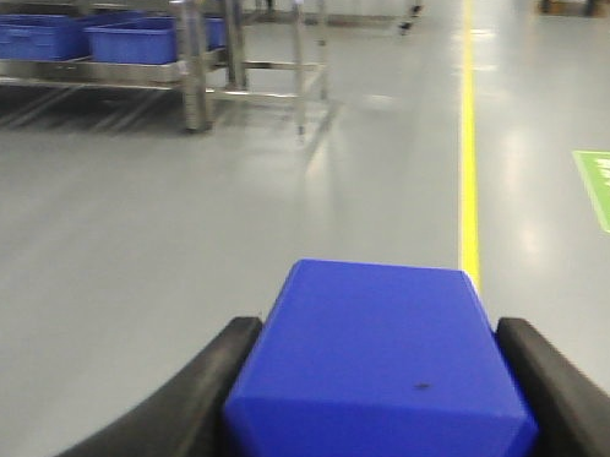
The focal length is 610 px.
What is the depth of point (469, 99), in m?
3.45
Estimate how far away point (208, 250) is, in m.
2.01
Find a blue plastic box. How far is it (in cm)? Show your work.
Position in the image: (377, 411)
Edge pixels: (230, 392), (519, 392)
Apparent span = 519 - 230 = 289 px
True span ~ 4.4 cm
Depth = focal length * true span / apparent span = 610 * 4.4 / 289 = 9.3 cm
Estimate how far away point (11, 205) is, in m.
2.24
